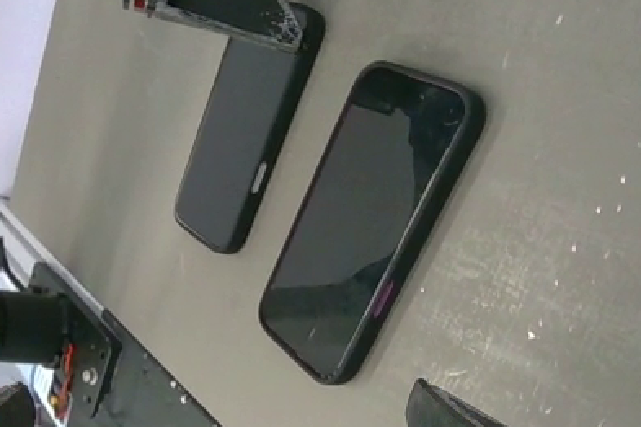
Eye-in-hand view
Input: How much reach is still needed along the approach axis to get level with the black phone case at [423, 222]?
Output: 12.9 cm.
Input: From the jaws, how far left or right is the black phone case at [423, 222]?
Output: Right 8.6 cm.
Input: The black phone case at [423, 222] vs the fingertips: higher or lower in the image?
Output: Higher.
